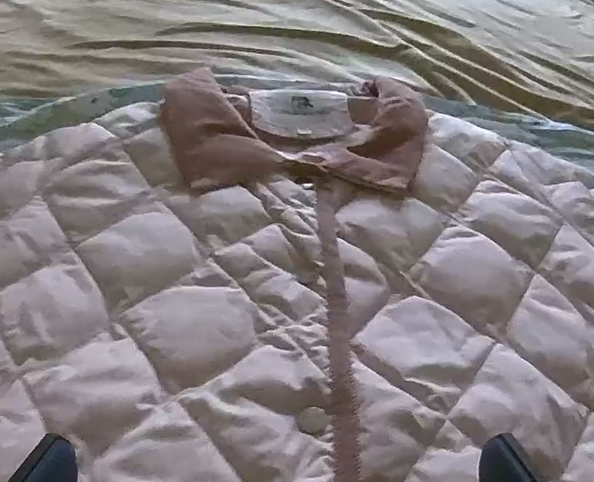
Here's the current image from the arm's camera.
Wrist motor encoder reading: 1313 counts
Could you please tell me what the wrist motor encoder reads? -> The wrist motor encoder reads 1313 counts.
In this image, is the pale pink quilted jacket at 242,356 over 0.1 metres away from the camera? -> yes
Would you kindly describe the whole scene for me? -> A pale, padded jacket is laid out flat, with its brownish-pink collar near the top of the view. Behind it is some shiny, wrinkled fabric, and the dark tips of the gripper show at the bottom corners.
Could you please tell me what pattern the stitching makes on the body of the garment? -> A quilted diamond pattern
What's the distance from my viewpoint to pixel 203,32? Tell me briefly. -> The camera is 0.637 metres from pixel 203,32.
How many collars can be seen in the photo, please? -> There is one collar in the photo.
